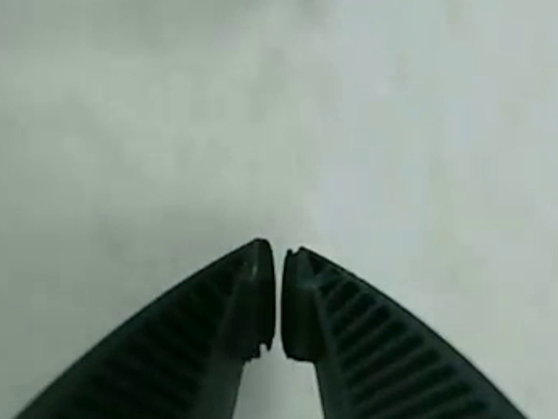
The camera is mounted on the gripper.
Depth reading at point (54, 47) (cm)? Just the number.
16.2

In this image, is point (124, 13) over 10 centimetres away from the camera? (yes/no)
yes

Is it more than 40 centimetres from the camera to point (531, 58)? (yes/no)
no

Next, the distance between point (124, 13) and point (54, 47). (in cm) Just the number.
1.7

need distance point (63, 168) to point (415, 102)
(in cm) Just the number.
8.1

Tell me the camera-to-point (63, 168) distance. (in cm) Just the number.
16.3

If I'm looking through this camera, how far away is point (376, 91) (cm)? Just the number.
16.8

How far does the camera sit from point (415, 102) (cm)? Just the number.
17.0

